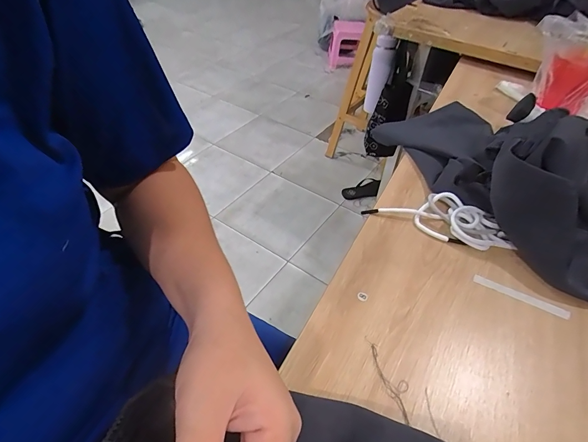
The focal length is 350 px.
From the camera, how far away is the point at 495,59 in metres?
0.820

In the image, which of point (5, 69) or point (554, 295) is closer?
point (5, 69)

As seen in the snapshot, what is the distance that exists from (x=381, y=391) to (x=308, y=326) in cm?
9.3

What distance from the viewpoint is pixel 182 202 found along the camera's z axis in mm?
315

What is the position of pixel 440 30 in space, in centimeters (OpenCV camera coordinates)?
(36.7, -47.7, 87.4)

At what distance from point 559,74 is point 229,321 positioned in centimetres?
77.5

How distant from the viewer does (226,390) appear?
175 millimetres

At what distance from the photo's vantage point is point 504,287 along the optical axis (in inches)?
15.68

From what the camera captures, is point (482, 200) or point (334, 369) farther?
point (482, 200)

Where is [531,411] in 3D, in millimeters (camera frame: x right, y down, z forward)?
(211, 168, 308)

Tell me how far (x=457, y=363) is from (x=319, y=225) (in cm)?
122.0

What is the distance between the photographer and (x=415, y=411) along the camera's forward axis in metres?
0.305

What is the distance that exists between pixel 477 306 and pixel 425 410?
138 mm

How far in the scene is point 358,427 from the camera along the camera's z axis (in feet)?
0.899

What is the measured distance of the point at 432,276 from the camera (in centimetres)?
40.6

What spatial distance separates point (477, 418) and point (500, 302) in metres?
0.135

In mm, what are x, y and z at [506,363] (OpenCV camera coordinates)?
(205, 138, 336)

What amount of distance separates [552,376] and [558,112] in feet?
1.011

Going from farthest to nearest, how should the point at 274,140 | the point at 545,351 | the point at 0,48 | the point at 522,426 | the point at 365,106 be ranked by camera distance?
the point at 274,140 → the point at 365,106 → the point at 545,351 → the point at 522,426 → the point at 0,48

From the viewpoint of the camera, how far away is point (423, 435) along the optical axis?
0.892 feet

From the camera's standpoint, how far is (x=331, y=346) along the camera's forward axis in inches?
13.51

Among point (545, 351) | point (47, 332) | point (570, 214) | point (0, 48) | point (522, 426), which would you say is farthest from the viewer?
point (570, 214)

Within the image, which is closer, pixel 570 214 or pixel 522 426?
pixel 522 426
